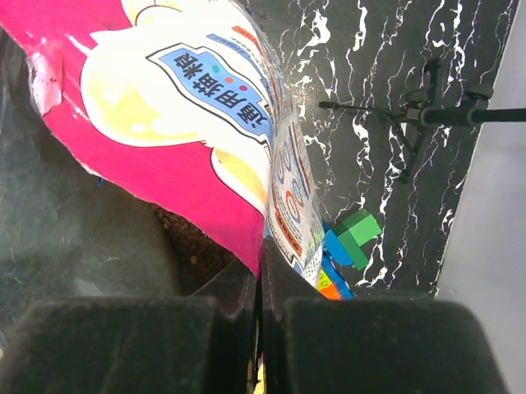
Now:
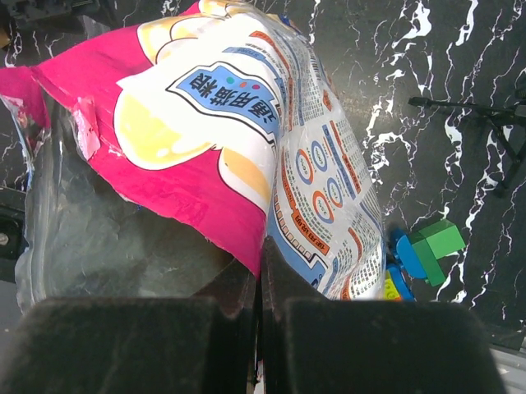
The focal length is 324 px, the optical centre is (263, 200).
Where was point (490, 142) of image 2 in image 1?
[391, 136]
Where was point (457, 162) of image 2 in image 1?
[366, 157]
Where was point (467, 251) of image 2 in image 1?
[383, 233]
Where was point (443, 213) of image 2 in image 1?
[360, 203]
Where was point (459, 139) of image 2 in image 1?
[366, 136]
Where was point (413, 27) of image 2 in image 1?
[314, 35]
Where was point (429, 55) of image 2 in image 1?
[331, 61]
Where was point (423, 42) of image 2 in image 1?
[325, 49]
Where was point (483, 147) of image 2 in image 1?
[386, 141]
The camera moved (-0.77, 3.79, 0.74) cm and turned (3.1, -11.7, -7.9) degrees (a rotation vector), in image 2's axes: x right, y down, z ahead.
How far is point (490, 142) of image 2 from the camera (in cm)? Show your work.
Same point in image 1: (391, 136)
Lens distortion: small
Without the rotation = (391, 136) rotated by (-3.1, 11.7, 7.9) degrees = (481, 173)
Disparity in y = 173 - 142 = 31 px
Pixels from centre = 173 - 200 = -27 px
Depth = (focal length * move down - pixels from centre * move ahead) / disparity = (324 * 3.79 - (-27) * 0.74) / 31 = (1227.96 - (-19.98)) / 31 = 1247.94 / 31 = 40.3 cm
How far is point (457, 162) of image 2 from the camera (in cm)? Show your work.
Same point in image 1: (366, 157)
Lens distortion: small
Without the rotation = (366, 157) rotated by (-3.1, 11.7, 7.9) degrees = (449, 192)
Disparity in y = 192 - 162 = 30 px
Pixels from centre = 192 - 200 = -8 px
Depth = (focal length * move down - pixels from centre * move ahead) / disparity = (324 * 3.79 - (-8) * 0.74) / 30 = (1227.96 - (-5.92)) / 30 = 1233.88 / 30 = 41.1 cm
